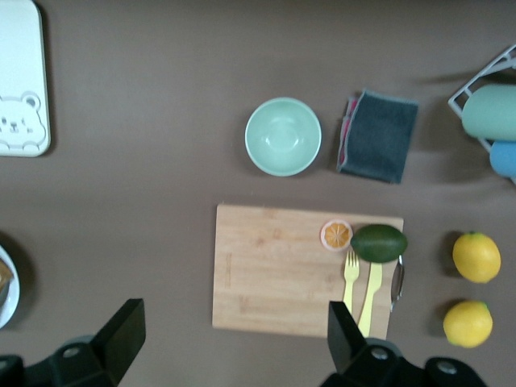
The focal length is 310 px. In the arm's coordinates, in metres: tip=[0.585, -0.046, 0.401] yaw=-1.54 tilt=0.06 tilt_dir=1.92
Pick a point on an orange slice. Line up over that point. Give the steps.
Orange slice: at (335, 231)
Spot straight below the gripper: (264, 198)
Gap right in the image ~ 0.125 m
Gap up in the image ~ -0.058 m
Image right, in the arm's axes = (cos(yaw), sin(yaw)) = (cos(-1.54), sin(-1.54)) = (0.031, -1.000)
Image up, in the arm's axes = (-sin(yaw), cos(yaw)) = (1.000, 0.031)
Move = gap right * image right + gap up * image up = 0.125 * (0.031, -1.000) + (-0.058) * (1.000, 0.031) = (-0.054, -0.127) m
Target = tip + move = (0.585, -0.046) + (-0.054, -0.127) = (0.531, -0.173) m
Distance to move = sqrt((-0.054)**2 + (-0.127)**2) = 0.138 m
Already lined up (within 0.02 m)? 0.138 >= 0.02, so no
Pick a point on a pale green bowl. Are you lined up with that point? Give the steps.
Pale green bowl: at (284, 126)
Spot straight below the gripper: (264, 198)
Gap right in the image ~ 0.036 m
Gap up in the image ~ 0.123 m
Image right, in the arm's axes = (cos(yaw), sin(yaw)) = (cos(-1.54), sin(-1.54)) = (0.031, -1.000)
Image up, in the arm's axes = (-sin(yaw), cos(yaw)) = (1.000, 0.031)
Move = gap right * image right + gap up * image up = 0.036 * (0.031, -1.000) + 0.123 * (1.000, 0.031) = (0.124, -0.032) m
Target = tip + move = (0.585, -0.046) + (0.124, -0.032) = (0.709, -0.078) m
Distance to move = sqrt(0.124**2 + (-0.032)**2) = 0.128 m
Lined up (within 0.02 m)? 0.128 >= 0.02, so no
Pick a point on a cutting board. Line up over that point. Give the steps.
Cutting board: at (276, 278)
Spot straight below the gripper: (264, 198)
Gap right in the image ~ 0.021 m
Gap up in the image ~ -0.147 m
Image right, in the arm's axes = (cos(yaw), sin(yaw)) = (cos(-1.54), sin(-1.54)) = (0.031, -1.000)
Image up, in the arm's axes = (-sin(yaw), cos(yaw)) = (1.000, 0.031)
Move = gap right * image right + gap up * image up = 0.021 * (0.031, -1.000) + (-0.147) * (1.000, 0.031) = (-0.146, -0.026) m
Target = tip + move = (0.585, -0.046) + (-0.146, -0.026) = (0.439, -0.072) m
Distance to move = sqrt((-0.146)**2 + (-0.026)**2) = 0.148 m
Already lined up (within 0.02 m)? 0.148 >= 0.02, so no
